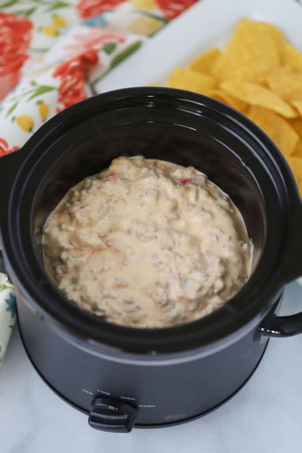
Between the rim of slow cooker at (165, 334) and the creamy dip at (147, 245), the distance is 10.0 cm.
Looking at the gray slow cooker base and the rim of slow cooker, the camera sits closer to the rim of slow cooker.
In reality, the creamy dip at (147, 245) is 15.2 cm wide.
Measured across, the rim of slow cooker comes to 17.9 cm.
The longest measurement of the tortilla chip at (258, 97) is around 7.0 cm.
The real-world distance between the gray slow cooker base at (138, 425) and the tortilla chip at (258, 97) is approximately 30.0 cm.
Depth-wise, of the creamy dip at (147, 245) and the tortilla chip at (258, 97), the nearer is the creamy dip.
